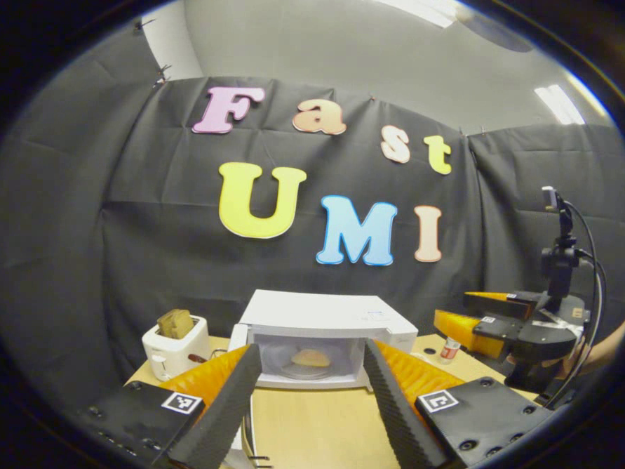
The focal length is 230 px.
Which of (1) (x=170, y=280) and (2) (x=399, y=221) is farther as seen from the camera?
(2) (x=399, y=221)

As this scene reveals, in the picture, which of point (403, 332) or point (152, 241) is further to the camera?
point (152, 241)

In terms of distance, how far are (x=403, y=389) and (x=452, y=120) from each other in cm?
177.7

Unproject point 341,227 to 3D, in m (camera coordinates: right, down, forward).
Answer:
(0.124, -0.036, 0.936)

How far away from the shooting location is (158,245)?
707 mm

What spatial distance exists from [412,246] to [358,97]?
920 millimetres

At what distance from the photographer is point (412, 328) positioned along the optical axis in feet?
1.558

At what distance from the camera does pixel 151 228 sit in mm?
701

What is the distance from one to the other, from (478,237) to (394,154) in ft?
2.394

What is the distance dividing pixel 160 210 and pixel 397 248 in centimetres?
104.8

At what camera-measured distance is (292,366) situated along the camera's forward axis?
56.7 cm

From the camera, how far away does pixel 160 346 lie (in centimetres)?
38.6

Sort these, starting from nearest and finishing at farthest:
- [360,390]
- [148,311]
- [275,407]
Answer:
[275,407]
[360,390]
[148,311]

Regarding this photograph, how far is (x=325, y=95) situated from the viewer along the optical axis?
0.919 meters

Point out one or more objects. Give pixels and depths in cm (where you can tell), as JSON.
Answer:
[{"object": "microwave", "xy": [323, 336], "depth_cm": 46.7}, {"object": "wooden counter", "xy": [319, 431]}]

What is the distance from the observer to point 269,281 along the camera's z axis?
84.6 centimetres

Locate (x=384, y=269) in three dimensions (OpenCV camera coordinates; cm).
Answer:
(33.0, 18.3, 98.3)

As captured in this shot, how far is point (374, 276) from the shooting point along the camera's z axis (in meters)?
0.969
